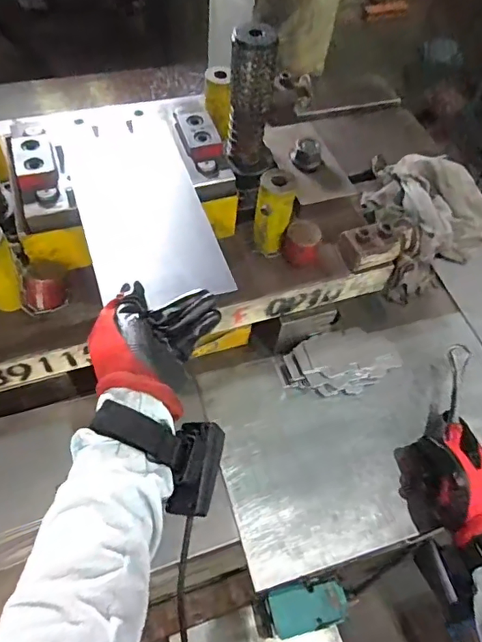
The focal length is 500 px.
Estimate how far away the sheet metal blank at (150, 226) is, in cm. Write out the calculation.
Edges: (117, 135), (161, 305)
Actual size ≈ 18.0 cm
Size in pixels = √((161 - 117)² + (305 - 135)²) = 176 px
Distance = focal length · actual size / size in pixels = 500 · 18.0 / 176 = 51.1 cm
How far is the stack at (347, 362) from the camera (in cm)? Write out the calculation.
Edges: (279, 373), (401, 357)
Actual size ≈ 16.1 cm
Size in pixels = √((401 - 279)² + (373 - 357)²) = 123 px
Distance = focal length · actual size / size in pixels = 500 · 16.1 / 123 = 65.4 cm
